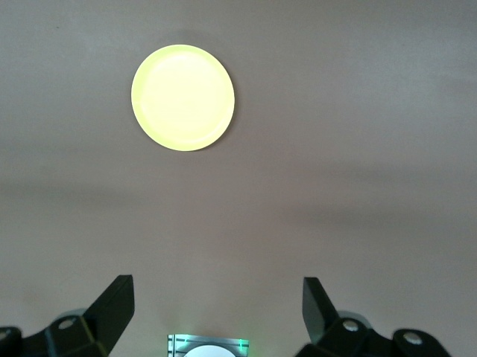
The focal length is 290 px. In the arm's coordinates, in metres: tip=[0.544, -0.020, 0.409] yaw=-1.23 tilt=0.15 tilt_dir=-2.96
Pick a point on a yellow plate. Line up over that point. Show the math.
Yellow plate: at (182, 100)
Going straight down, the gripper lands at: (237, 156)
Error right in the image ≈ -0.099 m
Error up in the image ≈ 0.106 m
Image right, in the arm's axes = (cos(yaw), sin(yaw)) = (cos(-1.23), sin(-1.23)) = (0.334, -0.942)
Image up, in the arm's axes = (-sin(yaw), cos(yaw)) = (0.942, 0.334)
Move = error right · image right + error up · image up = -0.099 · (0.334, -0.942) + 0.106 · (0.942, 0.334) = (0.067, 0.129) m
New position = tip + move = (0.544, -0.020) + (0.067, 0.129) = (0.611, 0.109) m
Length of the move = √(0.067² + 0.129²) = 0.145 m
Lined up before the move (within 0.02 m)? 0.145 ≥ 0.02, so no
